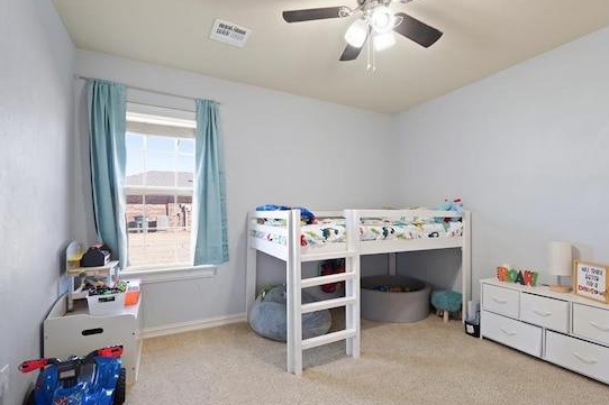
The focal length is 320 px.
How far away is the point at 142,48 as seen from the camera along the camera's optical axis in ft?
8.71

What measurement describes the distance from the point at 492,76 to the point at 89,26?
341cm

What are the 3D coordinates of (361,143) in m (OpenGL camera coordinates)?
(0.74, 0.76, -4.01)

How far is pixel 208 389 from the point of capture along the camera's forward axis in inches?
77.8

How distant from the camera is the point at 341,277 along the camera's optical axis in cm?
239

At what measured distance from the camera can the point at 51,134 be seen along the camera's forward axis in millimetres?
2111

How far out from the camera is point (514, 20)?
2120mm

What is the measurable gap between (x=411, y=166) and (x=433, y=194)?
1.61 ft

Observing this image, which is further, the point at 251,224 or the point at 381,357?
the point at 251,224

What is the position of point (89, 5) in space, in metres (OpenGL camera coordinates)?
(-1.38, 1.27, -2.13)

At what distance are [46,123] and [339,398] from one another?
2.44 meters

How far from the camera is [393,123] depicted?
13.9ft

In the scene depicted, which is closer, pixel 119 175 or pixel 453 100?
pixel 119 175

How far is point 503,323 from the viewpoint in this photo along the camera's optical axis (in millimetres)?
2470

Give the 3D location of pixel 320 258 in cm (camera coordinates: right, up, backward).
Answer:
(13, -42, -233)

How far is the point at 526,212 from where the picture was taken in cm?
269

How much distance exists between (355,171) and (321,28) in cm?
196

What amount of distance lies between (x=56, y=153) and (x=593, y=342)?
3799 mm

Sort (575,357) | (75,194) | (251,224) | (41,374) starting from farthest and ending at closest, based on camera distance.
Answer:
(251,224) → (75,194) → (575,357) → (41,374)

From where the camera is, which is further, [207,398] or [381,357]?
[381,357]

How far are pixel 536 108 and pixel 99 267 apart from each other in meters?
3.69

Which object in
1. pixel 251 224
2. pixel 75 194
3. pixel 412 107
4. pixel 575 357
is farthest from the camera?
pixel 412 107

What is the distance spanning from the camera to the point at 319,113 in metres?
3.72
